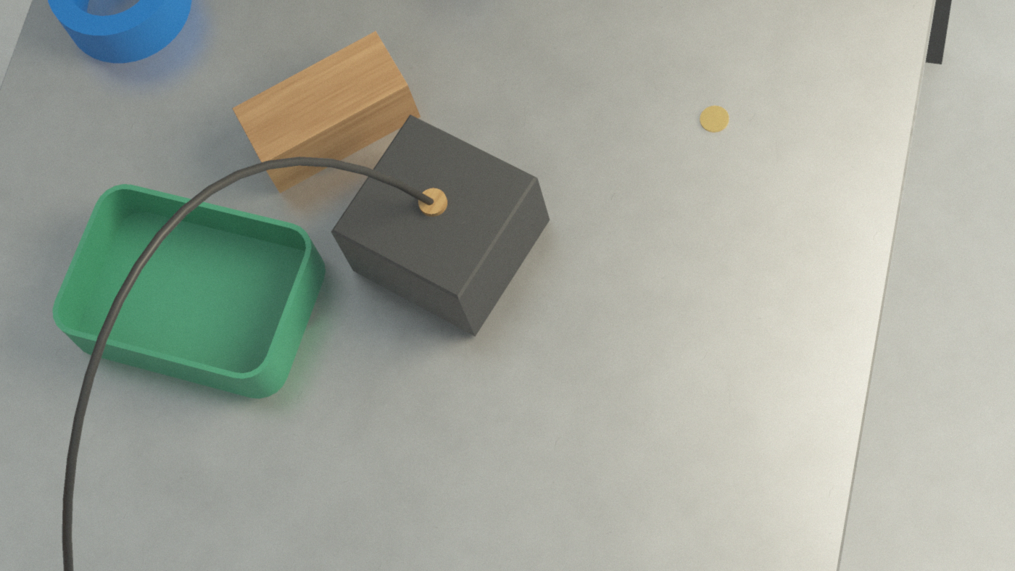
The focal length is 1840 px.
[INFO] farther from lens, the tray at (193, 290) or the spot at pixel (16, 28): spot at pixel (16, 28)
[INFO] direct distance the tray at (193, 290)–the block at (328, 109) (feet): 0.6
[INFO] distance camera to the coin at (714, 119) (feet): 4.9
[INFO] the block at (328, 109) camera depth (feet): 4.9
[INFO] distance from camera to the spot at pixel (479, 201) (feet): 4.6
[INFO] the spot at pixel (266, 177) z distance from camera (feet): 5.0
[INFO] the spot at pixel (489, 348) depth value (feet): 4.7
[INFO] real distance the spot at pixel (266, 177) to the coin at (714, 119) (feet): 1.2
